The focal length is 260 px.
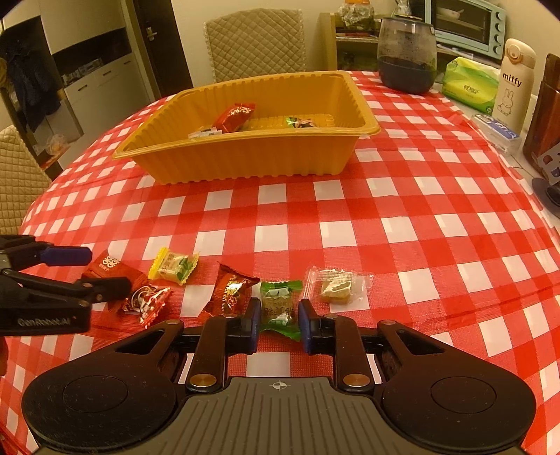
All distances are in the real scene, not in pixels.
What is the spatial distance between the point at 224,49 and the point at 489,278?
3.973 feet

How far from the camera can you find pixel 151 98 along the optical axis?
256.8 cm

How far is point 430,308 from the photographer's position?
0.16 meters

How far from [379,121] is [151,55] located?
3261 millimetres

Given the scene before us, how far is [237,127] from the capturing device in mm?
340

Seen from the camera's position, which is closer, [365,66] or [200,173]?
[200,173]

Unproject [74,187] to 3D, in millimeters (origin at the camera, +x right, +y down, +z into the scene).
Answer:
(-350, -93, 338)

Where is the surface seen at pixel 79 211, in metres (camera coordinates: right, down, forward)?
(-0.289, -0.044, 0.295)

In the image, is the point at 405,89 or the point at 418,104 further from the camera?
the point at 405,89

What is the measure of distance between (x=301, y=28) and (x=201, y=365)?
1223 mm

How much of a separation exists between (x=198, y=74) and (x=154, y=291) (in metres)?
1.44

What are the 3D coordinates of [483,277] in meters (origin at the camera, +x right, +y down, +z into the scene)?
(0.166, 0.029, 0.164)

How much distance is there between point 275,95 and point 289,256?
27.2cm

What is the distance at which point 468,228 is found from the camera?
196 millimetres

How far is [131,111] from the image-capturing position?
226.0cm

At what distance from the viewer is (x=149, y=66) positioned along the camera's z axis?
2314mm

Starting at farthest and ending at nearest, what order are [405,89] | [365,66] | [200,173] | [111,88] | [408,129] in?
[111,88] > [365,66] > [405,89] > [408,129] > [200,173]

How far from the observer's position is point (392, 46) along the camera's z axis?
354mm

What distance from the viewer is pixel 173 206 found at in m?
0.26

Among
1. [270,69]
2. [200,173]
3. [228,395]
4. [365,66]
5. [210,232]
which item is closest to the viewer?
[228,395]

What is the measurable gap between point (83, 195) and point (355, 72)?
24.47 inches

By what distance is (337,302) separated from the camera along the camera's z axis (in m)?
0.17

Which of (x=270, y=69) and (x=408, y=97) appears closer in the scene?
(x=408, y=97)
